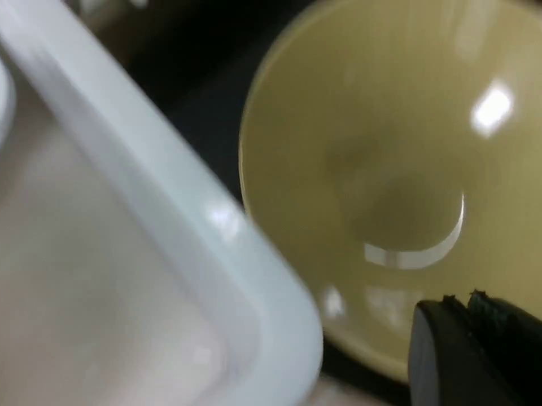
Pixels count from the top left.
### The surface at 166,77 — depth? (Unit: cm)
39 centimeters

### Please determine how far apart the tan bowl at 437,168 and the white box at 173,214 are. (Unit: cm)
21 centimeters

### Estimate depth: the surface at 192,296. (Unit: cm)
33 centimeters

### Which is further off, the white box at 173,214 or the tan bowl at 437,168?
the tan bowl

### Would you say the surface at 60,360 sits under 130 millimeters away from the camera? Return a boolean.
false

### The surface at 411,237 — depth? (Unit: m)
0.35 meters

